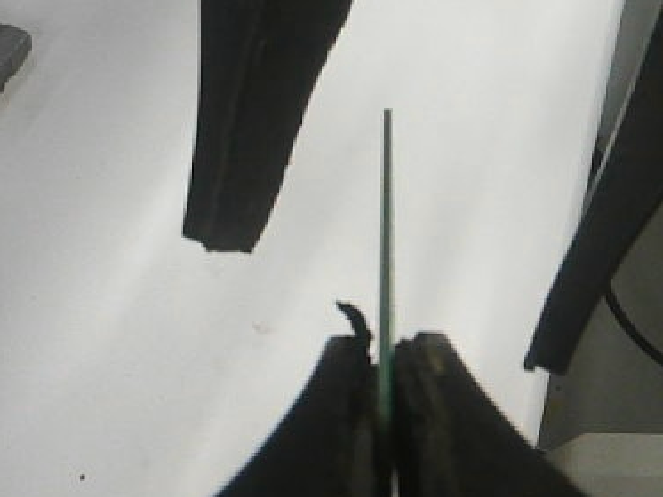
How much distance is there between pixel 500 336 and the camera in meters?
0.343

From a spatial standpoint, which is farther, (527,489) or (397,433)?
(397,433)

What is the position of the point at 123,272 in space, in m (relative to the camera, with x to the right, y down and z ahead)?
(-0.074, 0.008, 0.316)

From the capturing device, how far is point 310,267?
1.100ft

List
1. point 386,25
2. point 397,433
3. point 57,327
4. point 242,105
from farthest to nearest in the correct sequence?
point 386,25 → point 57,327 → point 242,105 → point 397,433

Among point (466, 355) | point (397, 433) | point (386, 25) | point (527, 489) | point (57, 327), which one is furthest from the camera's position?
point (386, 25)

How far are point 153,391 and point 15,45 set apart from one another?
14.0 centimetres

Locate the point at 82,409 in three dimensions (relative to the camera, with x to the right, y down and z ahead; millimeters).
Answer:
(-81, 52, 294)

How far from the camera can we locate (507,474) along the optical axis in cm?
8.5

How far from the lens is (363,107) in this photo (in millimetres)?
373

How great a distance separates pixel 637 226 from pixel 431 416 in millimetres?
49

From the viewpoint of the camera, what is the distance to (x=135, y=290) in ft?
1.032

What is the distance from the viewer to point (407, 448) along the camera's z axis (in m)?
0.104

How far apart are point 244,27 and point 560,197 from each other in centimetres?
27.0

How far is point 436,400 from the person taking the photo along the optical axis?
0.340ft

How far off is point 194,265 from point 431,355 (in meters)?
0.217

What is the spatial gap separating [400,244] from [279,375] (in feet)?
0.244

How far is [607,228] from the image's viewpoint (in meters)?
0.128

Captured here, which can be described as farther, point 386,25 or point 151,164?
point 386,25

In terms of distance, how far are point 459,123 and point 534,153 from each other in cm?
3.7

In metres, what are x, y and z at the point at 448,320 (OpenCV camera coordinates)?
(0.046, 0.028, 0.340)

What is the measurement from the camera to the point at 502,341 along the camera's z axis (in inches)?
13.47

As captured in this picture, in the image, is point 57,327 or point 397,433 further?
point 57,327
